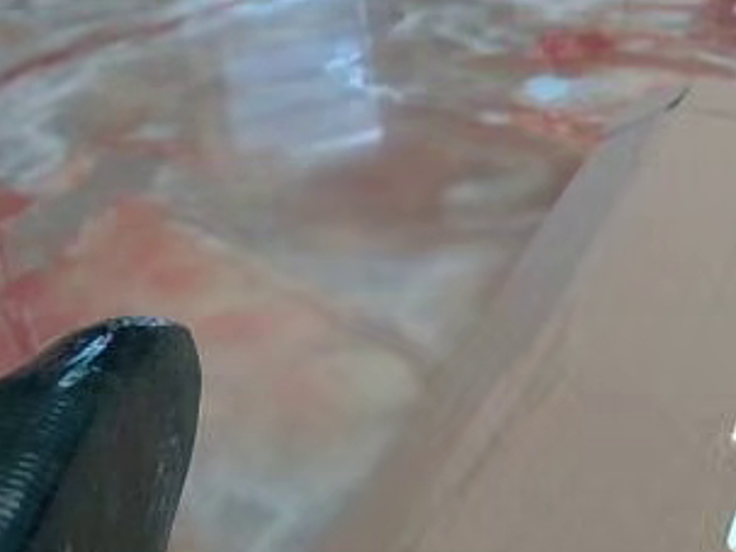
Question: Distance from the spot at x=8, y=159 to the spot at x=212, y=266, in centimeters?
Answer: Around 14.1 cm, point to point.

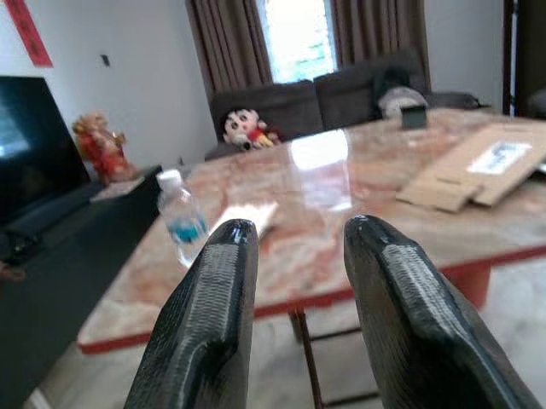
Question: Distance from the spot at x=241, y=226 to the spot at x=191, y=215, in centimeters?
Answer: Around 37.7 cm, point to point.

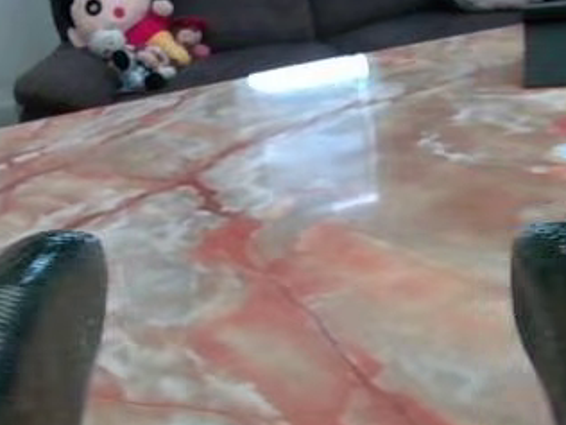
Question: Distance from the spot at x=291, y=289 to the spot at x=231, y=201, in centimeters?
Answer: Around 13.7 cm, point to point.

